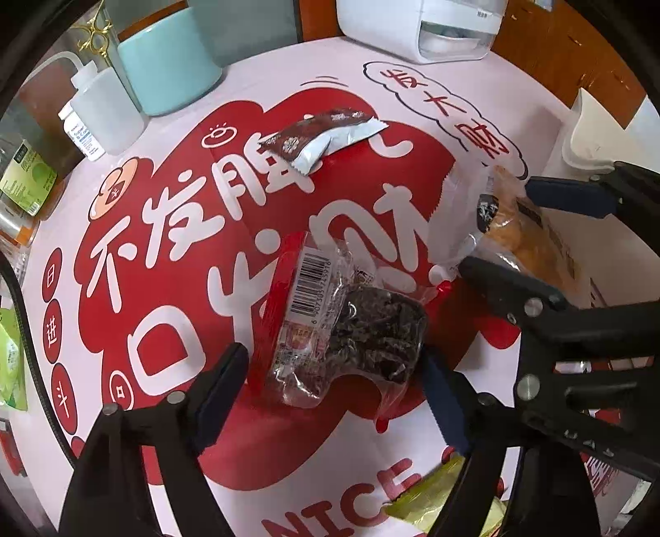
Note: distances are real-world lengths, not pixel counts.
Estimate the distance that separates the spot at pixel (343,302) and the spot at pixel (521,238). 0.089 m
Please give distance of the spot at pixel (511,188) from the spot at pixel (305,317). 0.124 m
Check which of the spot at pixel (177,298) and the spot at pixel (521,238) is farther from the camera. the spot at pixel (177,298)
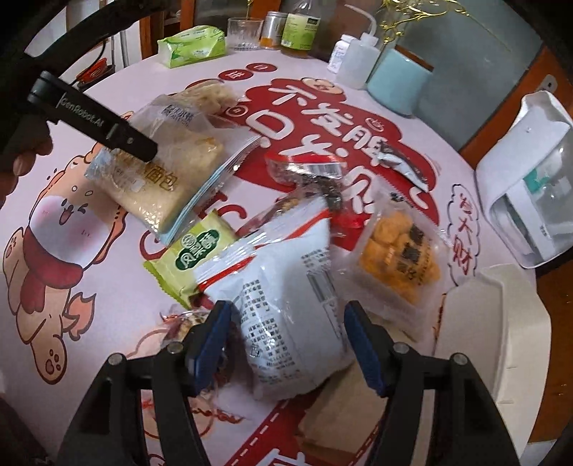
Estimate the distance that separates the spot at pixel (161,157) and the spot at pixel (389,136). 0.319 m
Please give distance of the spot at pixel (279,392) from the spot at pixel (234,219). 0.132 m
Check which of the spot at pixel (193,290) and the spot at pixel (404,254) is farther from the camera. the spot at pixel (404,254)
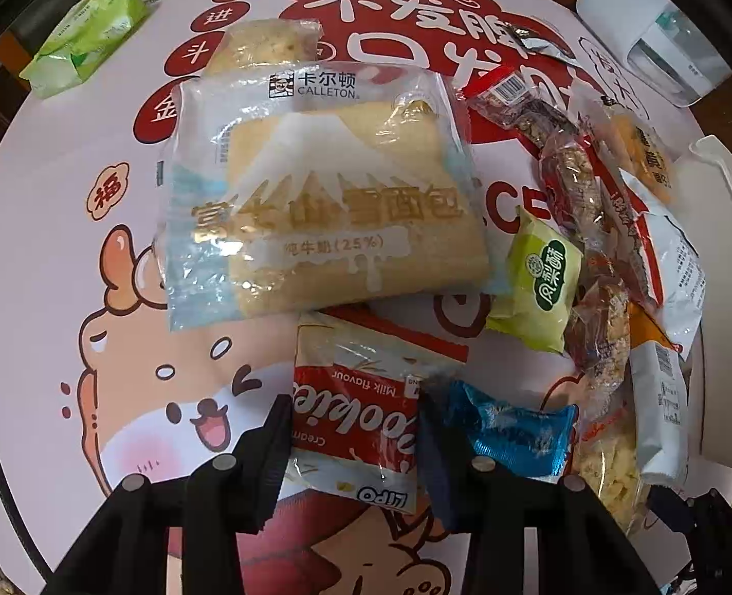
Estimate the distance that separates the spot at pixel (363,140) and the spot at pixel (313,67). 0.046 m
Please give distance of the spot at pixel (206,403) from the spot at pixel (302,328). 0.059 m
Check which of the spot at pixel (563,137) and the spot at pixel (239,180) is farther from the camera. the spot at pixel (563,137)
